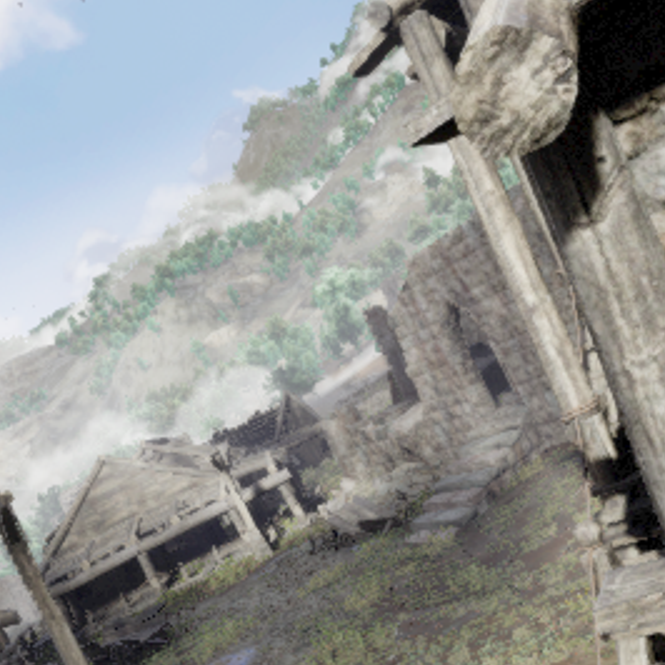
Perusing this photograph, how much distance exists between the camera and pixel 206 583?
3232 centimetres

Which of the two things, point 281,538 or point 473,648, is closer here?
point 473,648

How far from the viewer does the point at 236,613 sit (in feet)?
82.1

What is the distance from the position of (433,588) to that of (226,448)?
83.2 feet

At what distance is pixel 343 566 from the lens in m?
23.7

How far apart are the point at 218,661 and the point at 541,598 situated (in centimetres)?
1012

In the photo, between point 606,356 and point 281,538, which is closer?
point 606,356

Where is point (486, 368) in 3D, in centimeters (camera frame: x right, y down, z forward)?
(594, 147, 3054)

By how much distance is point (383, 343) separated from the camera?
36818 mm

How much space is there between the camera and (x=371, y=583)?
67.5ft

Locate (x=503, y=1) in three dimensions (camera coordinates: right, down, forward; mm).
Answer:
(782, -1489, 3703)

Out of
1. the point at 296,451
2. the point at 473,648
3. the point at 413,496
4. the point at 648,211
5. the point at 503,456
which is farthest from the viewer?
the point at 296,451

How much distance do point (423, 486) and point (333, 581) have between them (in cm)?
667

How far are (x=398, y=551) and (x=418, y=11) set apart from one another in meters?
16.5

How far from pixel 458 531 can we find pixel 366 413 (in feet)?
182

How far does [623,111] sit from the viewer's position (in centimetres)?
405

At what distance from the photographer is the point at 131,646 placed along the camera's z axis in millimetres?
24774

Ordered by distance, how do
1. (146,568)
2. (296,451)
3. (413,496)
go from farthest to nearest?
(296,451) > (146,568) > (413,496)

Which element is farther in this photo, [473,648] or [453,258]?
[453,258]

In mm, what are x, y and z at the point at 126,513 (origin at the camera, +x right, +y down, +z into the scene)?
(-9268, 8274, 35968)

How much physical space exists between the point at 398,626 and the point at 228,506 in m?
17.9

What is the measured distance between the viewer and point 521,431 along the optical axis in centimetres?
2440

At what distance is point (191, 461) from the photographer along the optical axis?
49960 millimetres
